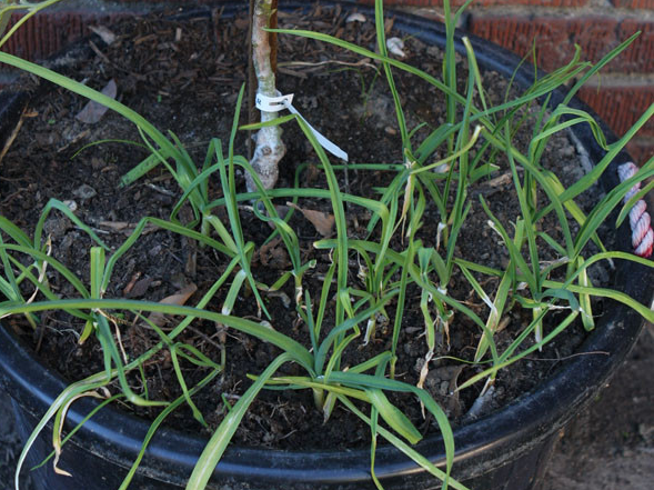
From the viewpoint of this photo, the white plant tag at 288,106 is 4.5ft away.
